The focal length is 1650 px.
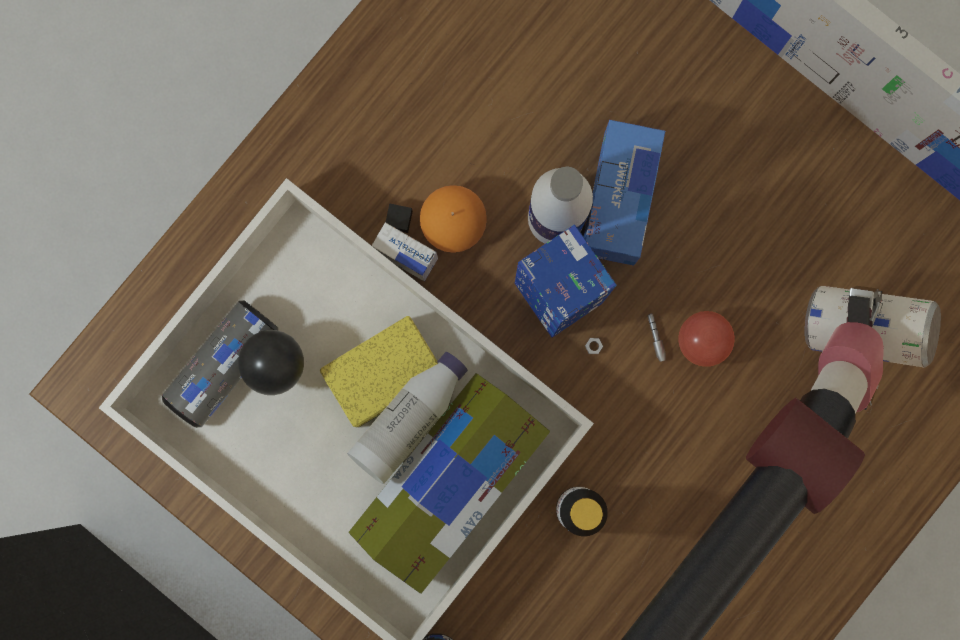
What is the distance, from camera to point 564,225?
161.1 cm

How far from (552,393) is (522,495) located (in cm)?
13.0

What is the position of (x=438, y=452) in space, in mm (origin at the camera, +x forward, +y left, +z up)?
(1663, 42, -133)

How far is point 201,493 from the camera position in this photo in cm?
173.4

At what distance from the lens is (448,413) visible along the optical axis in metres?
1.693

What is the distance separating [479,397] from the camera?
65.78 inches

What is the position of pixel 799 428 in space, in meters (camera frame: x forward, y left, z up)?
(1.445, -0.280, -0.095)

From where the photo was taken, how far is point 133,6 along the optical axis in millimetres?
2669

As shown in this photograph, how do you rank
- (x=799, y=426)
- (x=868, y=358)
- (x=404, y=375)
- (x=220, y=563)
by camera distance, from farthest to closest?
(x=220, y=563)
(x=404, y=375)
(x=868, y=358)
(x=799, y=426)

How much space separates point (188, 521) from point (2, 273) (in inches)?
41.40

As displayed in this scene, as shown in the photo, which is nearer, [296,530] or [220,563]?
[296,530]

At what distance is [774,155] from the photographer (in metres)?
1.761

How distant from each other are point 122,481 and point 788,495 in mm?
1438

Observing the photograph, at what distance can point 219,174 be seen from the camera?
5.779 feet

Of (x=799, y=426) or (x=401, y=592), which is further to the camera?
(x=401, y=592)

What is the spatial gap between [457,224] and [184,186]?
41.74 inches

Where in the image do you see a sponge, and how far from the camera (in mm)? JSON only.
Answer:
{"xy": [377, 370], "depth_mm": 1702}

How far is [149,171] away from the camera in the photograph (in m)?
2.648
